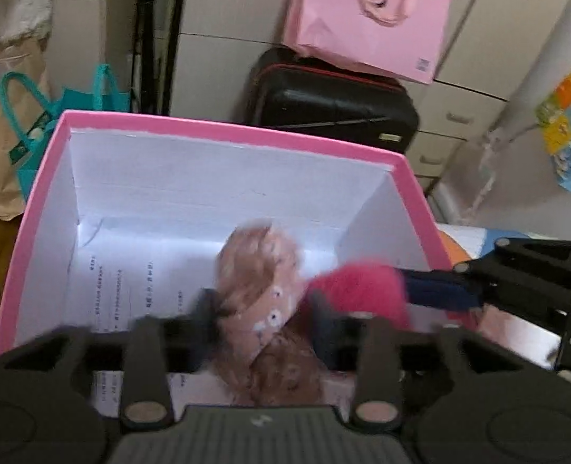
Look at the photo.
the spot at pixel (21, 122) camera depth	26.7 inches.
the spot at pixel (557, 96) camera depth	32.2 inches.
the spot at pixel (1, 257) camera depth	33.2 inches.
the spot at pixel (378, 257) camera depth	10.1 inches.
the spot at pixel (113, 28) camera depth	33.5 inches.
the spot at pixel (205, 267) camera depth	10.7 inches.
